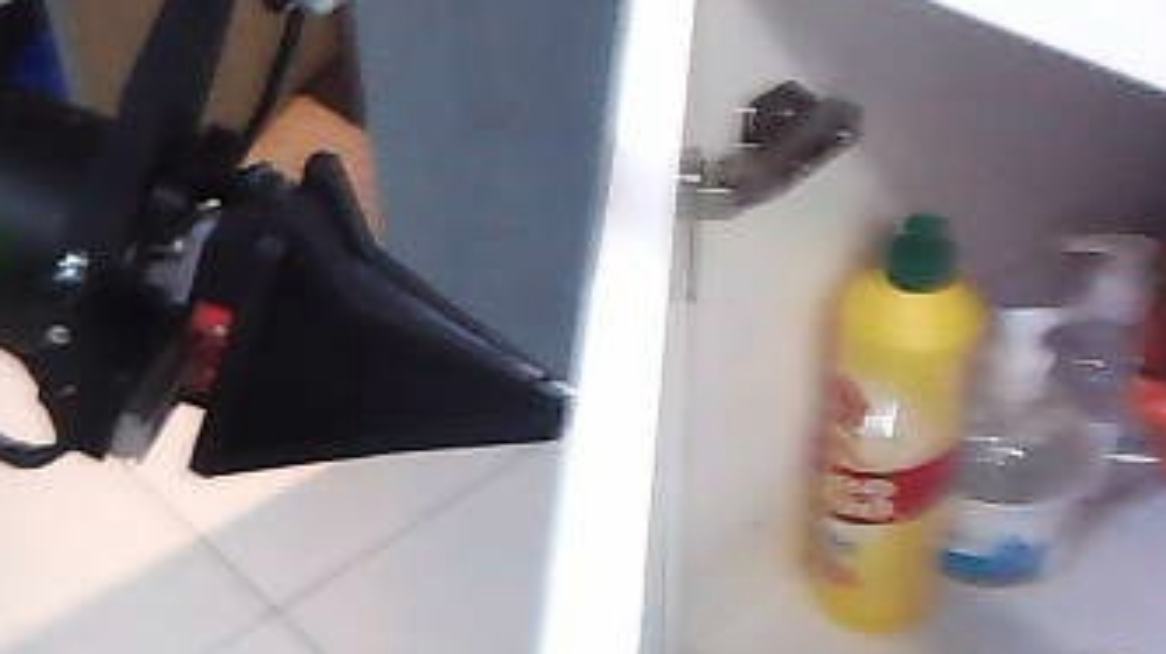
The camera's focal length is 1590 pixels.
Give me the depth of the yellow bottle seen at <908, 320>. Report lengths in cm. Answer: 67.9 cm
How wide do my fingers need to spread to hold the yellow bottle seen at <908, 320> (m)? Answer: 0.059 m
